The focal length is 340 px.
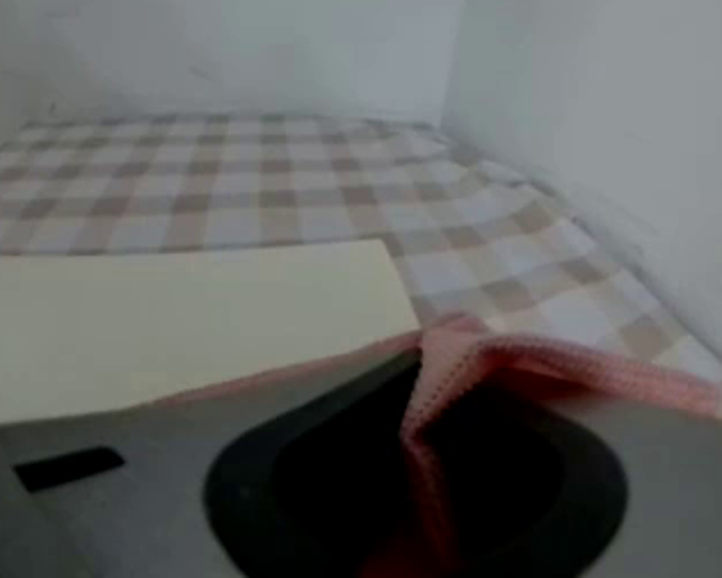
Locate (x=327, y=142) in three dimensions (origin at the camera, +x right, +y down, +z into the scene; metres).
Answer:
(-0.045, -0.176, 0.401)

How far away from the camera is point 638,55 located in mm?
194

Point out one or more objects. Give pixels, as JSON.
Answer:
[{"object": "cloth", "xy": [419, 508]}, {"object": "board", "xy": [126, 304]}]

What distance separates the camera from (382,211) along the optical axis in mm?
310

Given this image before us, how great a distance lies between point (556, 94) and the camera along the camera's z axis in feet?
0.986

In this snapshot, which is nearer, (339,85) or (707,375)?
(707,375)

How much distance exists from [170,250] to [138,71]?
1.205ft

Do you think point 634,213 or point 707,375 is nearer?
point 707,375

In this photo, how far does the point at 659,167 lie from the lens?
216mm

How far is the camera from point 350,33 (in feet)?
1.402

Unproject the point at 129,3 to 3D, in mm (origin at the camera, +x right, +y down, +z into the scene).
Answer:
(-348, -357, 336)

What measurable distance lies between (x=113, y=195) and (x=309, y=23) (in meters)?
0.355

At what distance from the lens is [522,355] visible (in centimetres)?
9.4

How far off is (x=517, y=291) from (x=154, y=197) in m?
0.319

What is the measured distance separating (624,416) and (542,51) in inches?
16.05

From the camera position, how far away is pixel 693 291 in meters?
0.217

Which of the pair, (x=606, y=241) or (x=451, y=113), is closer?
(x=606, y=241)

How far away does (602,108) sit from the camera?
252mm
